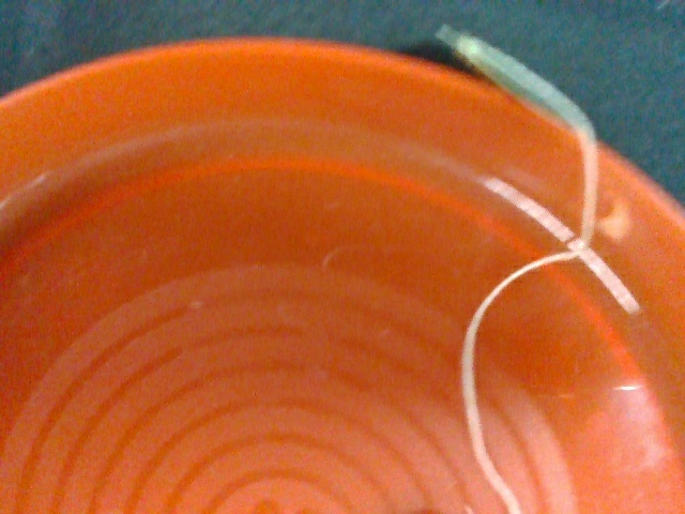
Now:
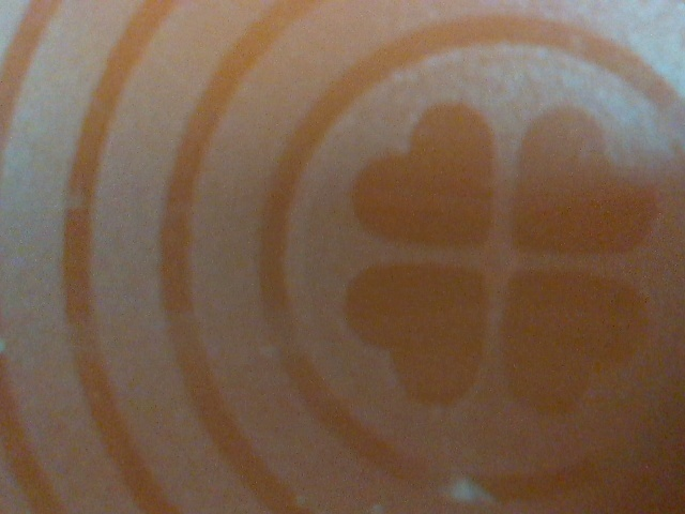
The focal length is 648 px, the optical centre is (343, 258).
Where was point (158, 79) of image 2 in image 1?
[165, 473]
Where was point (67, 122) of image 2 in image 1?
[129, 485]
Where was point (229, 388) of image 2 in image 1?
out of view
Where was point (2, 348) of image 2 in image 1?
out of view
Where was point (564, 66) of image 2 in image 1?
[317, 488]
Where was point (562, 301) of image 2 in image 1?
out of view
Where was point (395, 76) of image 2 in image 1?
[254, 483]
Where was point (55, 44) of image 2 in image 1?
[128, 455]
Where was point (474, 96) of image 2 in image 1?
[283, 494]
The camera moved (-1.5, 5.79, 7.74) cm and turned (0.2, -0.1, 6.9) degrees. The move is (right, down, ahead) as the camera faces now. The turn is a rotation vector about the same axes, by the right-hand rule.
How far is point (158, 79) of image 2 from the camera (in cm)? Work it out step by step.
Same point in image 1: (165, 473)
Lens distortion: small
Without the rotation = (165, 473) rotated by (-0.2, 0.1, -6.9) degrees = (193, 495)
Parallax in y = 495 - 79 = 416 px
Pixels from centre = 495 - 258 = 237 px
Depth = (focal length × move down - pixels from centre × move ahead) / parallax = (648 × 5.79 - 237 × 7.74) / 416 = (3751.92 - 1834.38) / 416 = 1917.54 / 416 = 4.6 cm
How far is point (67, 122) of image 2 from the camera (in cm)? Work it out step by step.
Same point in image 1: (129, 485)
Lens distortion: small
Without the rotation = (129, 485) rotated by (-0.2, 0.1, -6.9) degrees = (159, 511)
Parallax in y = 511 - 122 = 389 px
Pixels from centre = 511 - 258 = 253 px
Depth = (focal length × move down - pixels from centre × move ahead) / parallax = (648 × 5.79 - 253 × 7.74) / 389 = (3751.92 - 1958.22) / 389 = 1793.7 / 389 = 4.6 cm
